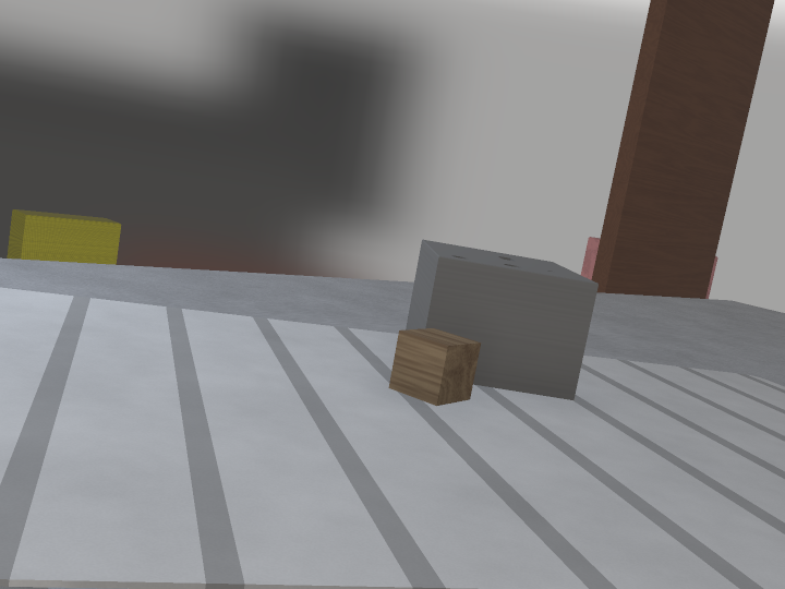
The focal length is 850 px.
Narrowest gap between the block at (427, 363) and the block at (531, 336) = 15 mm
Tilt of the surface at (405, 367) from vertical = 0°
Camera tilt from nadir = 82°
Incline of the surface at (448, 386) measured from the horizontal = 90°
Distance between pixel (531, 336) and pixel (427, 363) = 85 mm
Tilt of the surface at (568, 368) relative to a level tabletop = 90°
